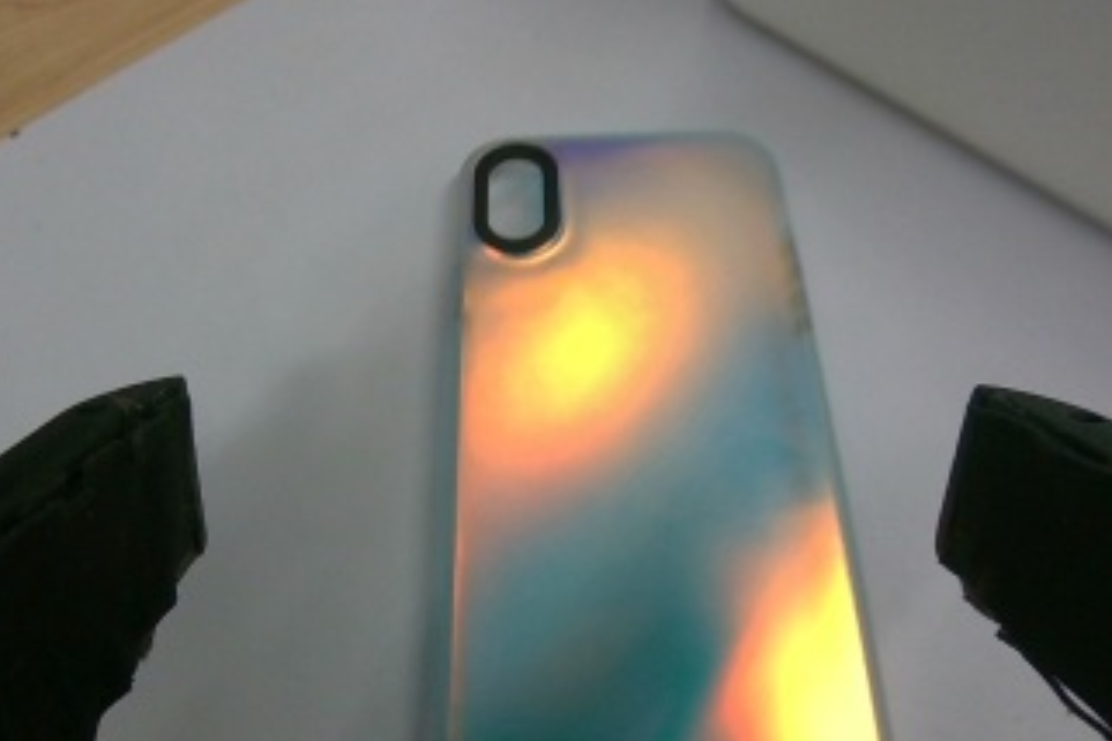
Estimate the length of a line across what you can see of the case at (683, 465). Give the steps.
Real size ≈ 7.5 cm
Opposite edges: (452, 465), (836, 465)
Apparent size = 836 - 452 = 384 px
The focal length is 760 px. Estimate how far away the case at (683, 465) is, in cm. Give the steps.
Distance = focal length · real size / apparent size = 760 · 7.5 / 384 = 14.8 cm
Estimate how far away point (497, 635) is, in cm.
13.3
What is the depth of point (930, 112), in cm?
18.6
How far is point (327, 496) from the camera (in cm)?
15.1
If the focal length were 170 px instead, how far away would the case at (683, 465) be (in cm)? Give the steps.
Distance = focal length · real size / apparent size = 170 · 7.5 / 384 = 3.3 cm
